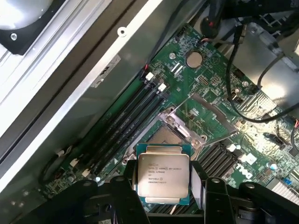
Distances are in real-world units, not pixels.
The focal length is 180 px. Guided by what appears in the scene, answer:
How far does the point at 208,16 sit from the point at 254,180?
0.216 meters

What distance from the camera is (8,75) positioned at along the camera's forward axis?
27.6cm

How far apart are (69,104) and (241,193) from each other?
10.3cm

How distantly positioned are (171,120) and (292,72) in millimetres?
180

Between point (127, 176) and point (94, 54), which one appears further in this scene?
point (127, 176)

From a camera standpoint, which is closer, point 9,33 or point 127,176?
point 127,176

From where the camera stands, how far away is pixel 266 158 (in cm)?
24.6

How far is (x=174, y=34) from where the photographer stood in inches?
9.35

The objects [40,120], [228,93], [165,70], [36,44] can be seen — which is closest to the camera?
[40,120]

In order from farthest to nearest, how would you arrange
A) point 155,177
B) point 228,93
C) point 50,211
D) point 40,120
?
point 228,93 → point 155,177 → point 40,120 → point 50,211

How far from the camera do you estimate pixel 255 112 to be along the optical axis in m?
0.241

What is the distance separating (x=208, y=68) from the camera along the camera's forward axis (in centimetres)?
24.0

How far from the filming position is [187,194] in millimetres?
134

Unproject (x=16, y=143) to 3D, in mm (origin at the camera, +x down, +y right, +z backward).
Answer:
(16, -72, -98)

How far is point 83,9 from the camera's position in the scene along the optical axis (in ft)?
0.857

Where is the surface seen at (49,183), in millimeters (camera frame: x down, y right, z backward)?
(99, -143, -260)

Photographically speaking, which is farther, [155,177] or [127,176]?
[155,177]

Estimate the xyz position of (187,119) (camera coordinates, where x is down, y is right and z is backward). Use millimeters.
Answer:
(7, 51, -247)

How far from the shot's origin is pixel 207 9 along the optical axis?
25.0 centimetres

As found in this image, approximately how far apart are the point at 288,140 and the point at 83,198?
0.267 meters

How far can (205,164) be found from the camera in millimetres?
247

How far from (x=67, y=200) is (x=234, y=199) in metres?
0.082

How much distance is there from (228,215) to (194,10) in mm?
242
